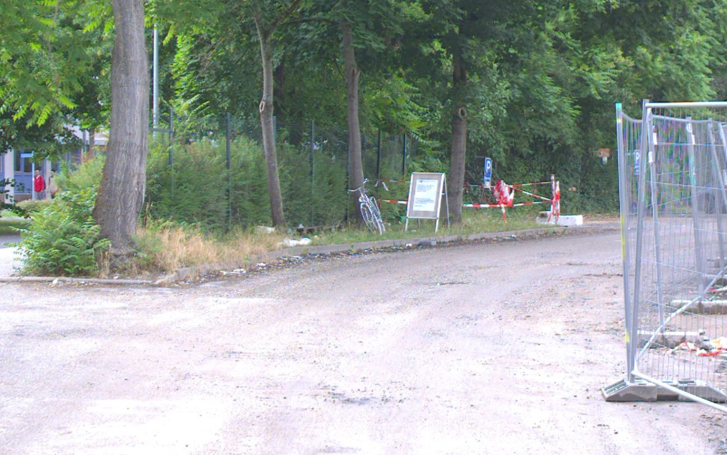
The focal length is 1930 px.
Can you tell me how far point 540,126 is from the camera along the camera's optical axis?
52878 millimetres

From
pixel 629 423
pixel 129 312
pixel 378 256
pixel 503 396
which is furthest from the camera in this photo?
pixel 378 256

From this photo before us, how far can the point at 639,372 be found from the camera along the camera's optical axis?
1450 cm

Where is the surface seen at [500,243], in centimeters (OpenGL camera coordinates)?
(228, -27, -3206)

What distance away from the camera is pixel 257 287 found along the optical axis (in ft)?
74.3

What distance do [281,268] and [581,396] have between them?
12401mm

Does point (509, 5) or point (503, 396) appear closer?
point (503, 396)

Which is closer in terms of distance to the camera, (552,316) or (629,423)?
(629,423)

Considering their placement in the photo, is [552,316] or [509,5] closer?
[552,316]

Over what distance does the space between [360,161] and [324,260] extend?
37.4 feet

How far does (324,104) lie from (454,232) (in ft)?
24.4

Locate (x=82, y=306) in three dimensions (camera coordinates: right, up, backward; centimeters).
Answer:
(-290, -81, -1990)

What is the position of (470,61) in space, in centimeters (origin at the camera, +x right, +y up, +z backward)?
(208, 318, -3737)

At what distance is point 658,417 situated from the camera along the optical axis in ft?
39.9

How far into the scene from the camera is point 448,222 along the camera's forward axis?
36331mm

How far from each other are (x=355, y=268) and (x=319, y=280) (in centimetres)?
204

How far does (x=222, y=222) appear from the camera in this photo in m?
26.6

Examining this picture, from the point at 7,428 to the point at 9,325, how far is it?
686 cm

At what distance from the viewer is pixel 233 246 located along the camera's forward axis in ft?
84.6

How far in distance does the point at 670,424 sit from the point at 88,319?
320 inches

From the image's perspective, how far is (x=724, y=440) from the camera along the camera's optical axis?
11282mm

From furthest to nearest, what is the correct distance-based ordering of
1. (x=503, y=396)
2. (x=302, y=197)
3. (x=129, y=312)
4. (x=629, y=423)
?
(x=302, y=197) > (x=129, y=312) > (x=503, y=396) > (x=629, y=423)

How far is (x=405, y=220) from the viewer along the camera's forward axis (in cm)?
3766
